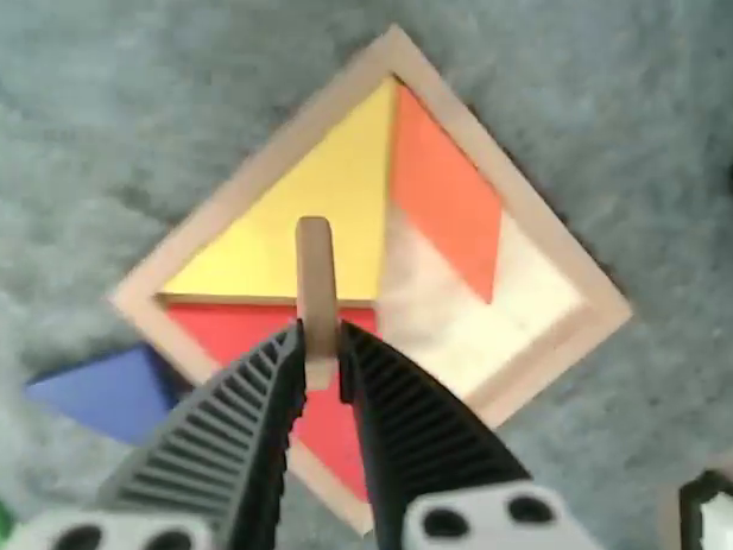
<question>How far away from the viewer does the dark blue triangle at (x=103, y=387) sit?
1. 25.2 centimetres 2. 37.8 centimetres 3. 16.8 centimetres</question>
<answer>3</answer>
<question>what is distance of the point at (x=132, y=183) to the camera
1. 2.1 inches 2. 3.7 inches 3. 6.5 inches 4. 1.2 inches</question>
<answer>3</answer>
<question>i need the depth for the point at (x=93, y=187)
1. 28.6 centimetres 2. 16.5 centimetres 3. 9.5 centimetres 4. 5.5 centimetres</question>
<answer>2</answer>
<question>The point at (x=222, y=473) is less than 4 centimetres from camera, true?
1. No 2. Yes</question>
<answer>1</answer>
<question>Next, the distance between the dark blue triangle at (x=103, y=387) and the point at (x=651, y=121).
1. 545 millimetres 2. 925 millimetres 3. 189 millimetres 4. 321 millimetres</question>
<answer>3</answer>
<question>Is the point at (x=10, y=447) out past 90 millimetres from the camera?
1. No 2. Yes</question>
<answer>2</answer>
